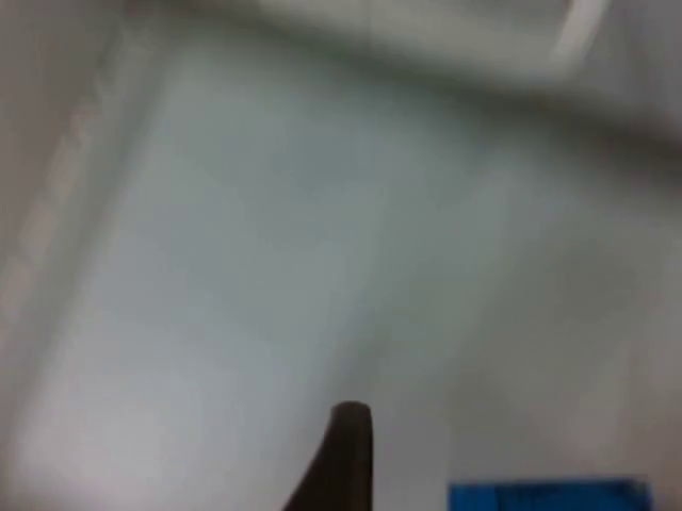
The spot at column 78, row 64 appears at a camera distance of 25.3 cm.
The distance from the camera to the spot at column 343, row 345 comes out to 23.9 cm.
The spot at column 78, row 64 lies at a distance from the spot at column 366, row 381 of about 16.4 cm.
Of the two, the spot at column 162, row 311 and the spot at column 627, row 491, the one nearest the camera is the spot at column 627, row 491.
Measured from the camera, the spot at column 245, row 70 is 26.2 cm away.
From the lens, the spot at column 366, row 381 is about 23.3 cm away.
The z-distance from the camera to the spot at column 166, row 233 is 26.4 cm.
